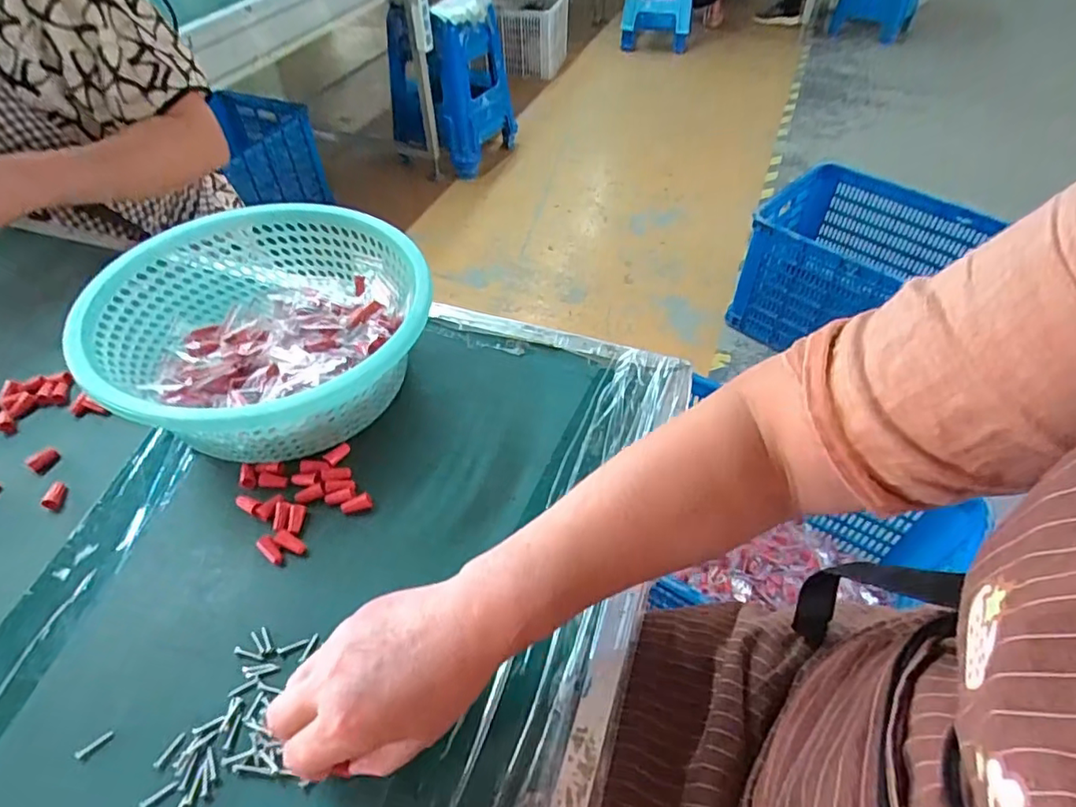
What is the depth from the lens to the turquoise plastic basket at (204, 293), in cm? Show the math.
Edge pixels: (62, 333), (422, 333)
True span across the line of sight ≈ 32.3 cm
Apparent span = 422 - 62 = 360 px
Focal length ≈ 580 px
Distance = focal length * true span / apparent span = 580 * 32.3 / 360 = 52.0 cm
